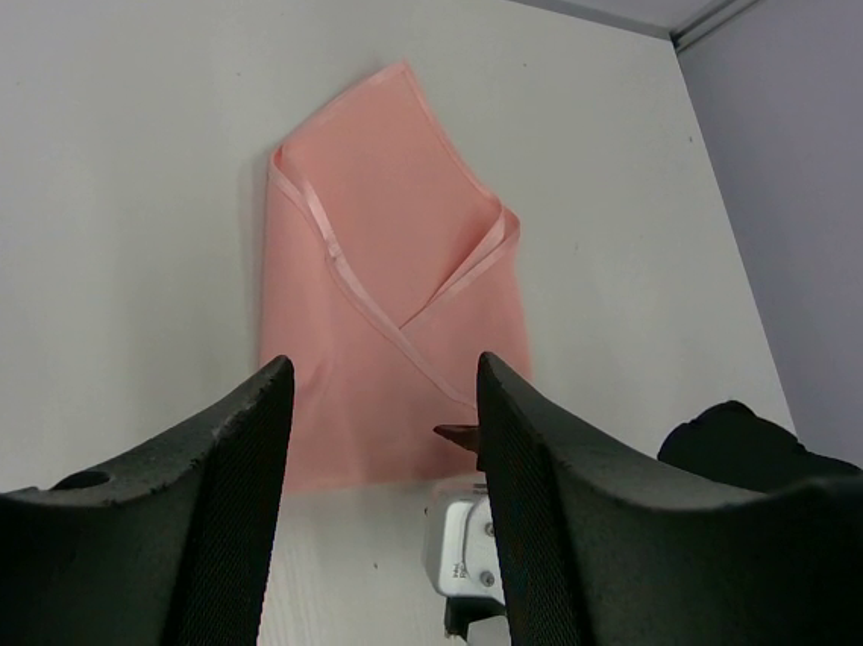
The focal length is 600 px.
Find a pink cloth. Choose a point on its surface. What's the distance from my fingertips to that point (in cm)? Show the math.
Where the fingertips would meet: at (379, 359), depth ≈ 14.9 cm
Pink cloth: at (389, 275), depth ≈ 46.0 cm
Ahead = object depth - fingertip depth = 46.0 - 14.9 = 31.1 cm
Right of the fingertips ≈ 0.4 cm
Down from the fingertips ≈ -2.6 cm
Total distance = sqrt(ahead^2 + right^2 + down^2) = sqrt(31.1^2 + 0.4^2 + (-2.6)^2) = 31.2 cm
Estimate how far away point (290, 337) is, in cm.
40.7
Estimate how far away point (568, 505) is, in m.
0.07
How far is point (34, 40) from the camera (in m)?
0.38
